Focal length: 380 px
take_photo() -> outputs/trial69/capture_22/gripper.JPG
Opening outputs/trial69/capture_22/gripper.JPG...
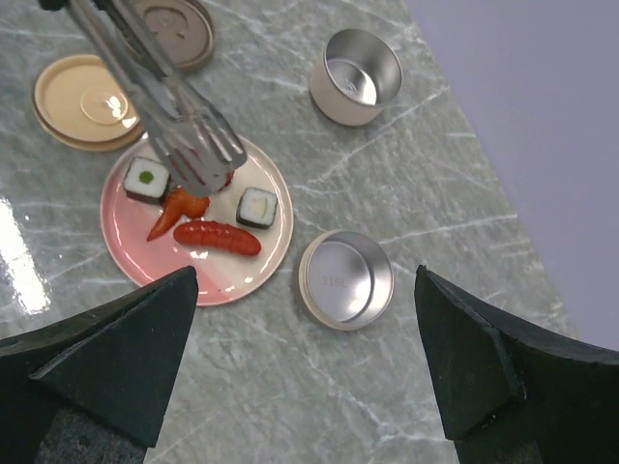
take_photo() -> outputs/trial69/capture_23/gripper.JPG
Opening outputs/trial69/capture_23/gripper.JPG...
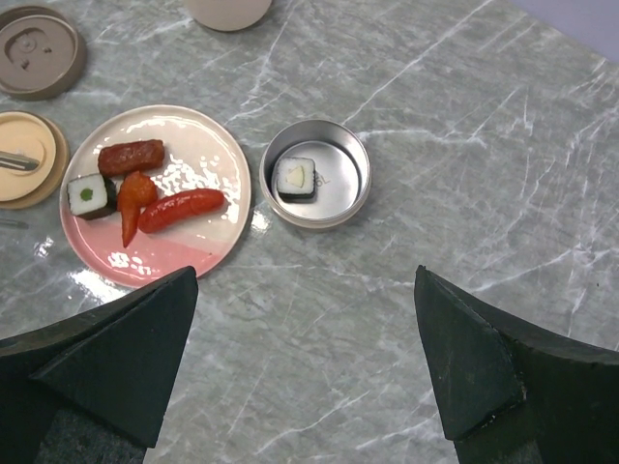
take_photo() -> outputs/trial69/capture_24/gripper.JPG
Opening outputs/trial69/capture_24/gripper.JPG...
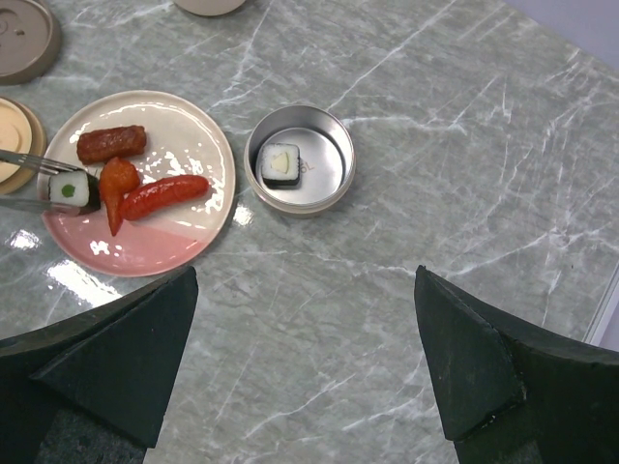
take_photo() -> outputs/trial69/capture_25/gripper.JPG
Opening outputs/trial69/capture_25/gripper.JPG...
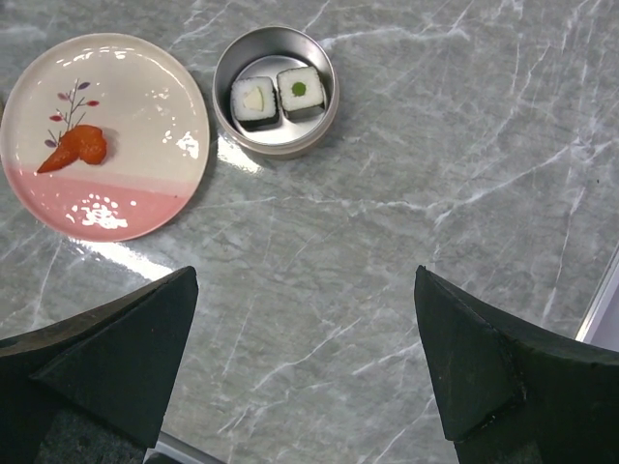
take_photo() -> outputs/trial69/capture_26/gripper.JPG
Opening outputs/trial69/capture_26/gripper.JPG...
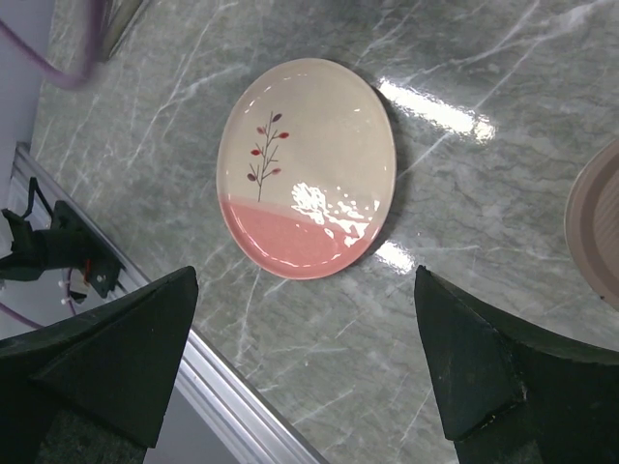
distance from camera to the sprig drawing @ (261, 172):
39.6 centimetres.
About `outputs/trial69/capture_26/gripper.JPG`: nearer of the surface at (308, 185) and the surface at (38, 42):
The surface at (308, 185).
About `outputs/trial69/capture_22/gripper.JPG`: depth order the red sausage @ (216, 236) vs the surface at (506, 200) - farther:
The surface at (506, 200).
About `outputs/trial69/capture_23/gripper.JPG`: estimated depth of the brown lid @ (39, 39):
45.9 centimetres.
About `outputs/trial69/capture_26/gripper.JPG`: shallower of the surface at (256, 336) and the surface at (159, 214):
The surface at (256, 336).
